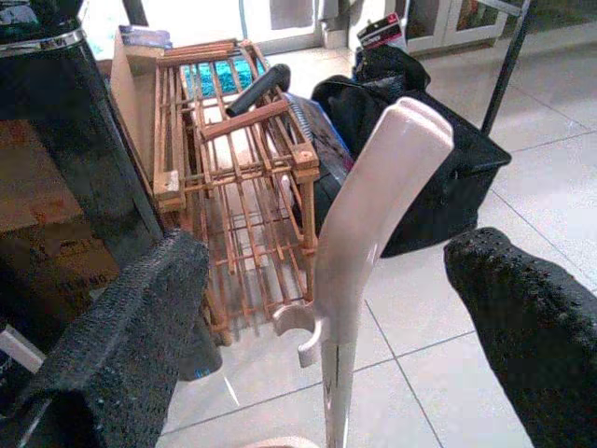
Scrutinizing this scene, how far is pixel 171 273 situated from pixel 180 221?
1.725 ft

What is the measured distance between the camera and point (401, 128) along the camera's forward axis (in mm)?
93

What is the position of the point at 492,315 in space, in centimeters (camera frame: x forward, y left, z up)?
(8.4, -4.4, -2.1)

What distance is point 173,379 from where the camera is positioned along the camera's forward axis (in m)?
0.081

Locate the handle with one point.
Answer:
(367, 243)

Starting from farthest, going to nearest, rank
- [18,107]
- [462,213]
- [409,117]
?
[462,213], [18,107], [409,117]

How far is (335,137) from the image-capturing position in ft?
2.876

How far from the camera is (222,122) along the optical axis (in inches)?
24.89

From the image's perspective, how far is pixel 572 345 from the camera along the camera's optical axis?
6.2cm

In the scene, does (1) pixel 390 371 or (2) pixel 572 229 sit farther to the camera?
(2) pixel 572 229

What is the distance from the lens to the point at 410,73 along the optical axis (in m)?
1.225

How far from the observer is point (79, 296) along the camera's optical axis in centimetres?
78.2

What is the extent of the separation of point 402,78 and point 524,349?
1277 mm

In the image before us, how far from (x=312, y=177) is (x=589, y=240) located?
2.988 ft

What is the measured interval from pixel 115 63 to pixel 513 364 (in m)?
0.746

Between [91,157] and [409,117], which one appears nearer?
[409,117]

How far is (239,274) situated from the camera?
0.989 metres

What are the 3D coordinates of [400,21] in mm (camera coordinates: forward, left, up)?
(1292, -355, 690)
